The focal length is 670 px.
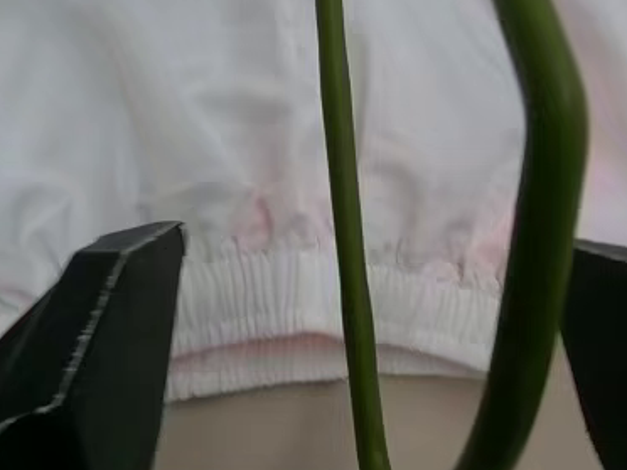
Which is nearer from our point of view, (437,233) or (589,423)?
(589,423)

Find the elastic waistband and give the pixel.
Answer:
(295,302)

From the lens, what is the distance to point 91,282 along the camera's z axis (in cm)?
7.2

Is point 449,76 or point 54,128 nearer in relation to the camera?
point 54,128

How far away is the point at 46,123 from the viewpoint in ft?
0.608

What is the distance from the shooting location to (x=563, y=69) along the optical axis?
6.0 centimetres

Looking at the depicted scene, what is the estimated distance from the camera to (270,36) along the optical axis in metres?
0.220

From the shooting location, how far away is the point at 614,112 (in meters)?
0.288

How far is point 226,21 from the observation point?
215mm

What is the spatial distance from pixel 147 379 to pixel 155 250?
0.057ft

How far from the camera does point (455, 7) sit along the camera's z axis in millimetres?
265

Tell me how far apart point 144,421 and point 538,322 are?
0.045 meters

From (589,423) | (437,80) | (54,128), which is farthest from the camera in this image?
(437,80)

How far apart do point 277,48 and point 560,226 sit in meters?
0.172

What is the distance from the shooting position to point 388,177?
22.3cm

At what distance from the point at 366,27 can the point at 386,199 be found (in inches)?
2.58

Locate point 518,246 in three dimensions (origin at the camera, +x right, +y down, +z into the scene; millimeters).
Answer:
(20, 1, 64)

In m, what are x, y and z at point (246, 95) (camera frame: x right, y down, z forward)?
(-0.021, -0.045, 0.211)
